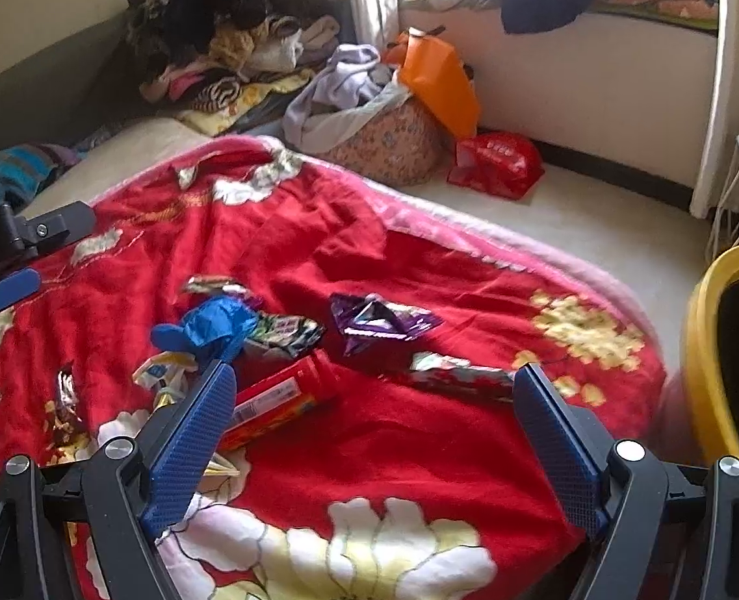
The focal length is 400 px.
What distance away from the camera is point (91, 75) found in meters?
1.401

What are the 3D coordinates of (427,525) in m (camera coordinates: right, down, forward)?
(0.029, 0.119, 0.184)

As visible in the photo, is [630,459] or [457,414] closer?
[630,459]

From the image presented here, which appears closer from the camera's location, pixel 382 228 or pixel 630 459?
pixel 630 459

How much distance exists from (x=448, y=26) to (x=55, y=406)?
1766mm

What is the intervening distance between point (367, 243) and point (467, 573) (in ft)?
0.928

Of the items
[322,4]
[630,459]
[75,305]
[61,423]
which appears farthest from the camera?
[322,4]

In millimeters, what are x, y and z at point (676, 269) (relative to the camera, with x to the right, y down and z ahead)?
(909, -67, 922)

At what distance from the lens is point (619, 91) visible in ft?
3.383

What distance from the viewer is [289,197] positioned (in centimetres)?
47.2

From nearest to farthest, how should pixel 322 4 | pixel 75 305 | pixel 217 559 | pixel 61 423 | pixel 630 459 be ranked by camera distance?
pixel 630 459 < pixel 217 559 < pixel 61 423 < pixel 75 305 < pixel 322 4

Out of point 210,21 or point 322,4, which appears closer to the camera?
point 210,21

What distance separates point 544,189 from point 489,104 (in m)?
0.461

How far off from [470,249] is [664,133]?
1225mm

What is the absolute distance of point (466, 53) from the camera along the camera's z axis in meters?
1.382

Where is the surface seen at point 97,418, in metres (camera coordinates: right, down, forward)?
(-0.206, 0.095, 0.242)

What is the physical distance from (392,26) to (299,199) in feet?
5.114

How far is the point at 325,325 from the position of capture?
0.292 m

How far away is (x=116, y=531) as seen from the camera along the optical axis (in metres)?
0.050

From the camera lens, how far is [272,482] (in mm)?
212

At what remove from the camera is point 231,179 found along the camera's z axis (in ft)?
1.872

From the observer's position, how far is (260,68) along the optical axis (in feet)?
4.770

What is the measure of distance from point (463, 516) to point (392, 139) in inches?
53.49
